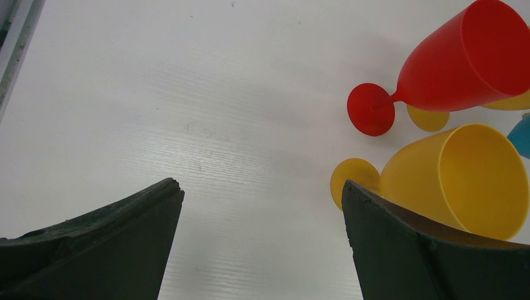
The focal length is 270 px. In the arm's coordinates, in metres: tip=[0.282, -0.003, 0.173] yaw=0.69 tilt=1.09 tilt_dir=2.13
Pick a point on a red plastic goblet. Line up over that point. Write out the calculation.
Red plastic goblet: pixel (466, 68)
Spot straight below the gripper: (230, 193)
Offset right in the image ≈ 0.161 m
Offset up in the image ≈ 0.091 m
Image right, in the arm's axes = (cos(yaw), sin(yaw)) = (cos(0.69), sin(0.69)) = (0.771, 0.637)
Image up, in the arm's axes = (-sin(yaw), cos(yaw)) = (-0.637, 0.771)
Move = offset right × image right + offset up × image up = 0.161 × (0.771, 0.637) + 0.091 × (-0.637, 0.771) = (0.066, 0.173) m
New position = tip + move = (0.282, -0.003) + (0.066, 0.173) = (0.348, 0.170) m
Distance to move = √(0.066² + 0.173²) = 0.185 m
Lined up before the move (within 0.02 m)? 0.185 ≥ 0.02, so no
